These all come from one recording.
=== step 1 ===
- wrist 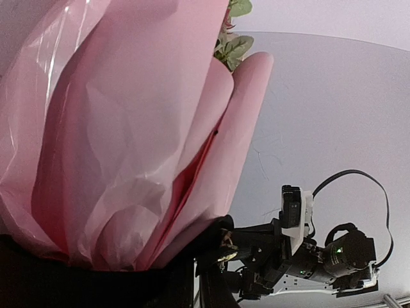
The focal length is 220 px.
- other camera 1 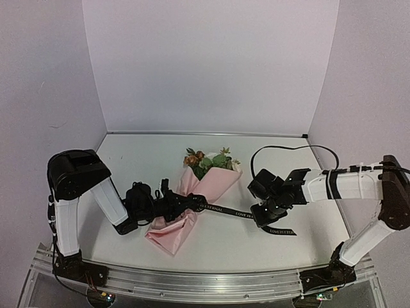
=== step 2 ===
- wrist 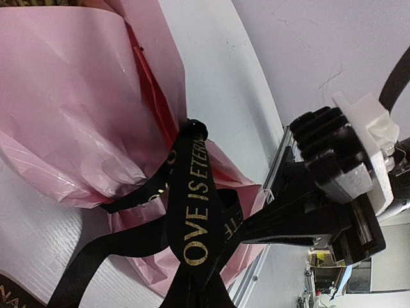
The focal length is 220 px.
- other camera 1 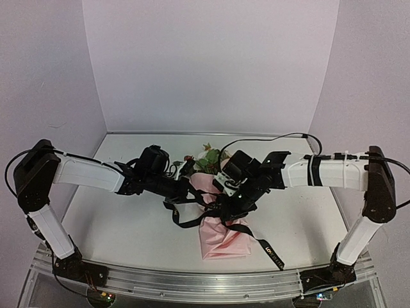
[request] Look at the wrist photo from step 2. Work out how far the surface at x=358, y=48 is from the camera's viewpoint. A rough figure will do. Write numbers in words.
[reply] Four hundred twenty-four millimetres
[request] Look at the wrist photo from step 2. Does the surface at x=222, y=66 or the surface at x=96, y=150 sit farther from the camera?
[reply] The surface at x=222, y=66
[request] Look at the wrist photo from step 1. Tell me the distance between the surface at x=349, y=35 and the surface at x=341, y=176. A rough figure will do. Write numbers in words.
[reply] Five hundred sixteen millimetres
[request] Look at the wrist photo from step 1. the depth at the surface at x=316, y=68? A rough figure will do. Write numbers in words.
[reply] Six hundred sixty millimetres
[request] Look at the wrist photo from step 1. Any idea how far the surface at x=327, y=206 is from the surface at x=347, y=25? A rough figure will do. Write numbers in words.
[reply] Six hundred twenty-five millimetres
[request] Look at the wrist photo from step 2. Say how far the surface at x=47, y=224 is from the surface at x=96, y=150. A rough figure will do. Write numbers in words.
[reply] Eighty-five millimetres
